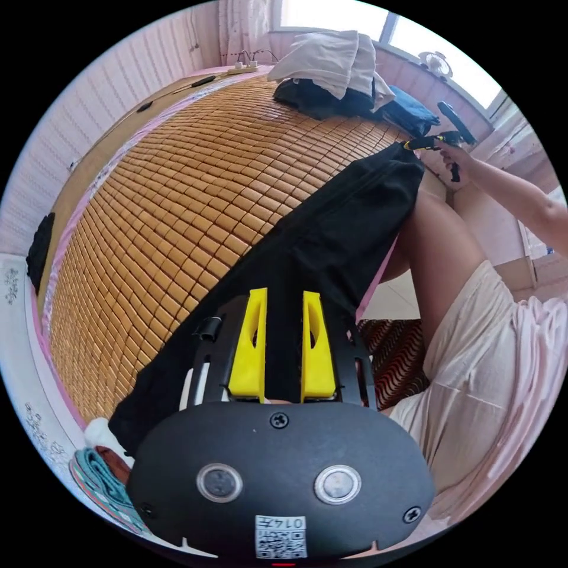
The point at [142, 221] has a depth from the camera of 0.280 metres.
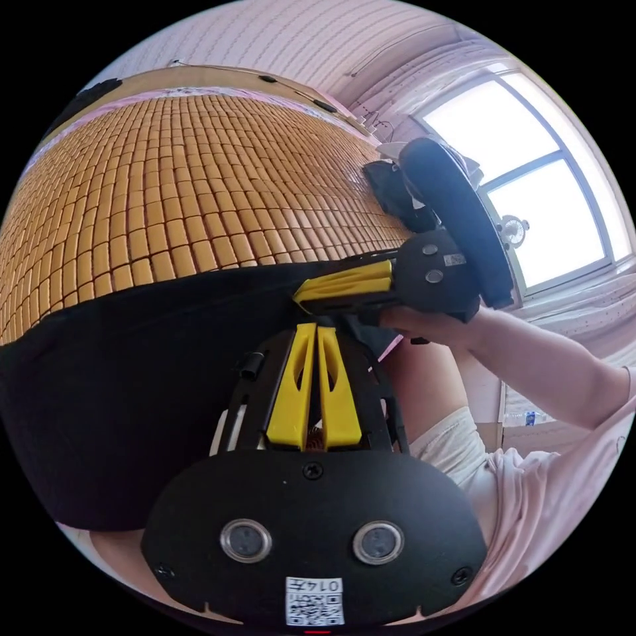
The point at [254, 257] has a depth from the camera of 0.237 metres.
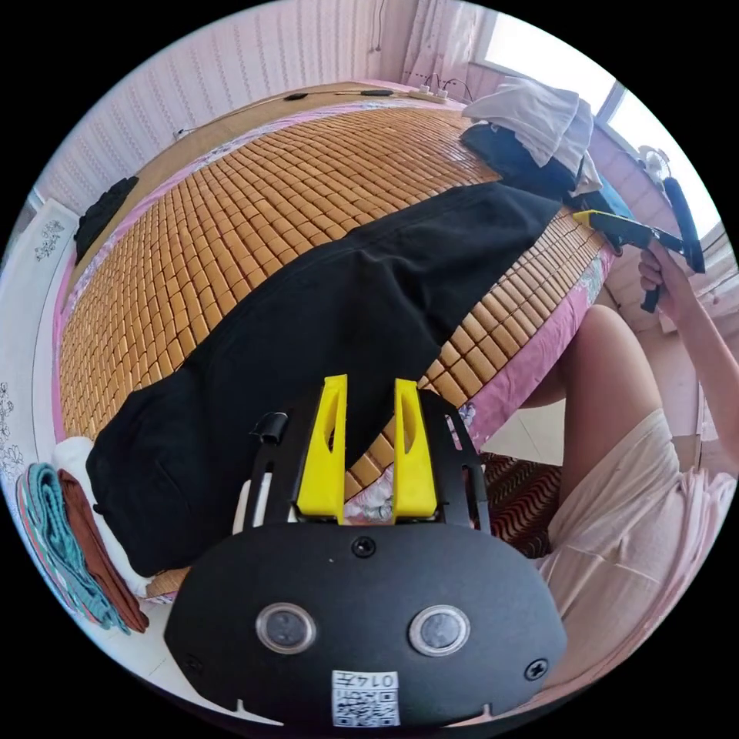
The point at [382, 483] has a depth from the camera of 0.214 metres.
